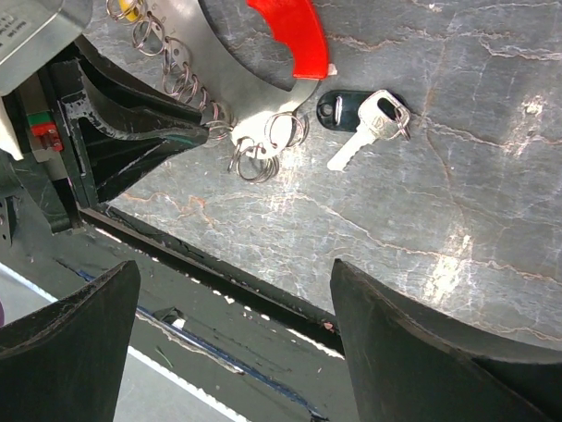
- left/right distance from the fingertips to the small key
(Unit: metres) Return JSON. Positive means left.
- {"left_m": -0.079}
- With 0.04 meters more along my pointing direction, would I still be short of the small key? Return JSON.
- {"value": true}
